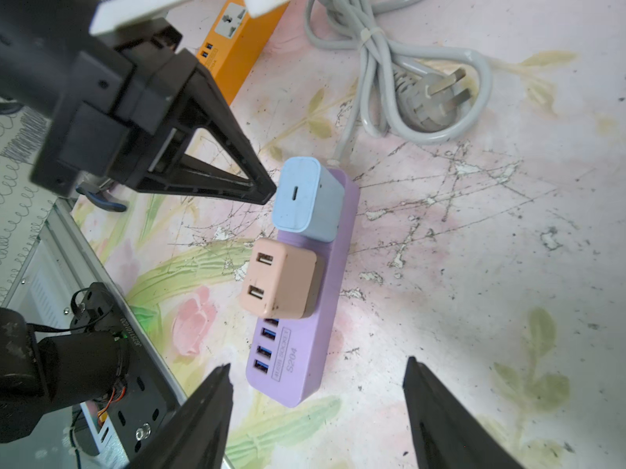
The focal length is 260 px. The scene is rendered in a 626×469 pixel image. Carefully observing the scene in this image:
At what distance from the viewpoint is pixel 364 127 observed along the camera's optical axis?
21.2 centimetres

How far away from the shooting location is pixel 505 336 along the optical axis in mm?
160

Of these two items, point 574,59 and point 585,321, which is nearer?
point 585,321

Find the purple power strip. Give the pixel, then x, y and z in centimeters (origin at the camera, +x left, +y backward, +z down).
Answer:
[336,284], at (-1.8, -20.0, 3.5)

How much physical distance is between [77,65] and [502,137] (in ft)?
0.752

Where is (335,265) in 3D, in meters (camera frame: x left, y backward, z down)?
(-0.016, -0.193, 0.021)

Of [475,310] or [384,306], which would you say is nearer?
[475,310]

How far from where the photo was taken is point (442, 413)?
68 millimetres

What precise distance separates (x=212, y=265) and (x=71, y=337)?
0.152 meters

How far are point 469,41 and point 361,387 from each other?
25.6cm

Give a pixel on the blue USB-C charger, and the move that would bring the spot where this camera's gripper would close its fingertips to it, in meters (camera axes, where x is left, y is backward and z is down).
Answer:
[301, 199], offset (0.008, -0.054, -0.068)

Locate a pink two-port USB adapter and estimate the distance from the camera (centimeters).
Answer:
(277, 280), 14.6 centimeters

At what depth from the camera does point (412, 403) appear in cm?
8.8

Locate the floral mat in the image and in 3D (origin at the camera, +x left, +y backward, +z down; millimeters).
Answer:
[512,284], at (-124, -162, 29)

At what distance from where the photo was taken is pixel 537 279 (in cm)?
15.7

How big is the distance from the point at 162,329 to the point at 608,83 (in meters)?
0.408

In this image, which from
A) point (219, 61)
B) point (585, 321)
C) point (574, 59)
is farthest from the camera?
point (219, 61)

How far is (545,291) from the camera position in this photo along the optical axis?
15.5 centimetres

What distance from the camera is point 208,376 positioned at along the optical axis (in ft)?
0.289

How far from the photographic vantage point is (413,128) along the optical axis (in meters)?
0.194

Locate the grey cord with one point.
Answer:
[371, 61]

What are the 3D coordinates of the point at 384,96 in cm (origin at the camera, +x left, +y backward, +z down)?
(-5.3, -19.2, -9.5)
